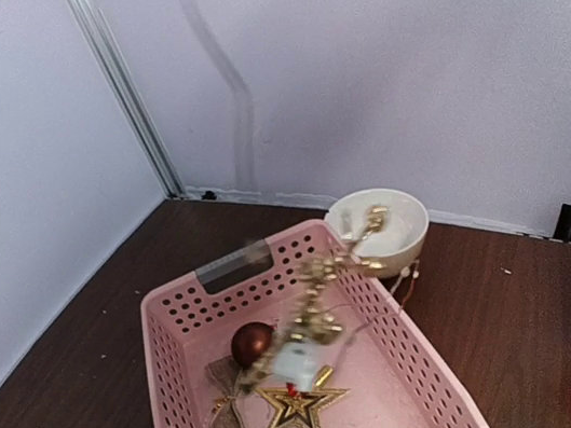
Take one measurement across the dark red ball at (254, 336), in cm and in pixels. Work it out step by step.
True size ≈ 4.5 cm
Edges: (234, 358), (267, 324)
Size in pixels = √((267 - 234)² + (358 - 324)²) = 47 px
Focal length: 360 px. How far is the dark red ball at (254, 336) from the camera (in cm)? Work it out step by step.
Distance from the camera = focal length · true size / size in pixels = 360 · 4.5 / 47 = 34.5 cm
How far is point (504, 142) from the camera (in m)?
0.35
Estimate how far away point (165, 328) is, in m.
0.39
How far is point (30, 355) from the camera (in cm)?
50.5
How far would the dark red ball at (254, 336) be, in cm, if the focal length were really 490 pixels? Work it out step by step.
Distance from the camera = focal length · true size / size in pixels = 490 · 4.5 / 47 = 46.9 cm
